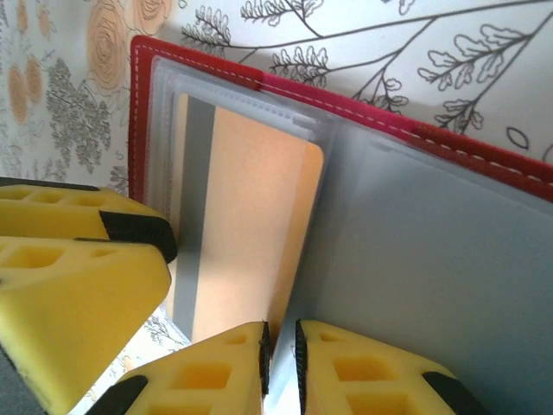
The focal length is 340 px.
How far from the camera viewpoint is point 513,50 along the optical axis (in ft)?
0.195

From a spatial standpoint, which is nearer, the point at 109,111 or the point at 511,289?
the point at 511,289

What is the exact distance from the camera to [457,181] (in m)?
0.064

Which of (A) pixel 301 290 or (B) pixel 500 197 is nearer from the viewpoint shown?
(B) pixel 500 197

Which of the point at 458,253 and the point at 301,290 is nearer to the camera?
the point at 458,253

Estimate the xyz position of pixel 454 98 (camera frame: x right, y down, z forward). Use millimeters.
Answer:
(35, -21, 66)

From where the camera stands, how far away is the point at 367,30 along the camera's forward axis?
7.5 cm

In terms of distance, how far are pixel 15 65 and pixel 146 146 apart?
7.63 inches

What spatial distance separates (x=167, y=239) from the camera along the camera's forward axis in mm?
114

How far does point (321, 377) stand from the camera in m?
0.063

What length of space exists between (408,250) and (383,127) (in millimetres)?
27

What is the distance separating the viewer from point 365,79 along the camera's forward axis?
7.7 centimetres

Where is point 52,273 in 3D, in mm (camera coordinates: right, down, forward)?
(-49, 14, 72)

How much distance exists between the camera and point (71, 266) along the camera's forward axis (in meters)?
0.076

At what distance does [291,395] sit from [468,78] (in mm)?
97

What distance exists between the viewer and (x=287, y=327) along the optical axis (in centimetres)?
9.8

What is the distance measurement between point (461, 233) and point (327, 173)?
0.106 feet

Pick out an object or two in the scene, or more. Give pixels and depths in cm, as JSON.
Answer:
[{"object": "card", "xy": [251, 225], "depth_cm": 9.3}]
